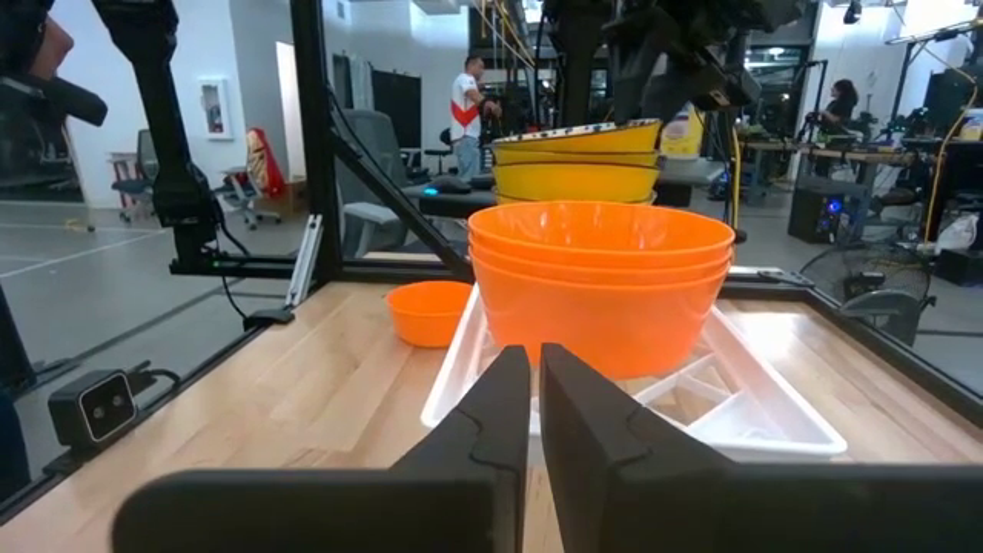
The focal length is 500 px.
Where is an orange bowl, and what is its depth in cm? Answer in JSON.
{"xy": [630, 327], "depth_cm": 18.6}
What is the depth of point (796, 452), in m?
0.156
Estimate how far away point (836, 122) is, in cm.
479.0
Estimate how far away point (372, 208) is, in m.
1.719
